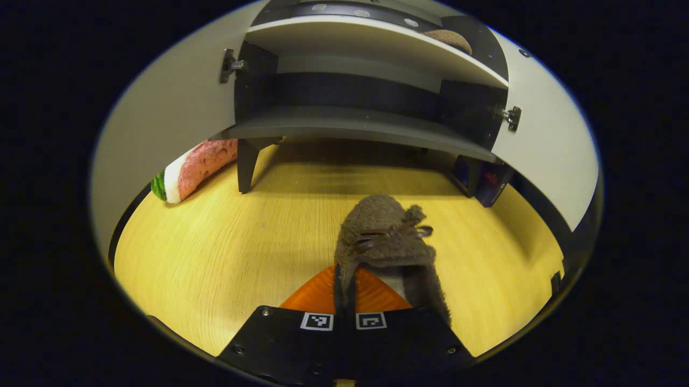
the surface at (314, 97) distance from lens: 38.9 cm
distance between the surface at (220, 278) and the surface at (448, 86): 69.2 cm
proximity winner the surface at (245, 165) vs the surface at (448, 86): the surface at (245, 165)
line length the surface at (304, 130) to the surface at (275, 165): 17.3 cm
distance from camera to the surface at (275, 165): 32.9 cm
sensor-to-surface at (219, 108) distance: 13.3 cm
measured depth of the surface at (220, 278): 13.3 cm
sensor-to-surface at (304, 130) distance: 18.3 cm
